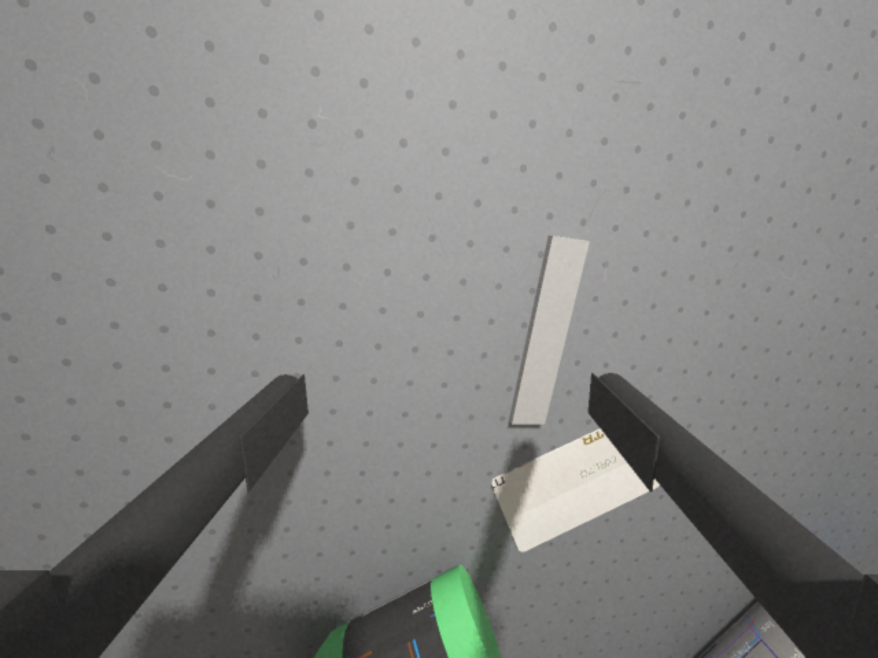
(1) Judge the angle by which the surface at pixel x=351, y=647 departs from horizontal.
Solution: 89°
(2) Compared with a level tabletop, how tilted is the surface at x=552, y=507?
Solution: 0°
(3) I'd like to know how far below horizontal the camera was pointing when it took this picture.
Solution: 68°
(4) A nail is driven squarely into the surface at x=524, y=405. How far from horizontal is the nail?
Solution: 89°
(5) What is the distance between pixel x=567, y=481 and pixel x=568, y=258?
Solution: 11.6 cm
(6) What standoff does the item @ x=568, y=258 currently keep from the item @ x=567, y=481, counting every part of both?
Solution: 2.0 cm
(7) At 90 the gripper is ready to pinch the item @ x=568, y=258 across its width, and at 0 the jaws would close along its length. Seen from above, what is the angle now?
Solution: 81°
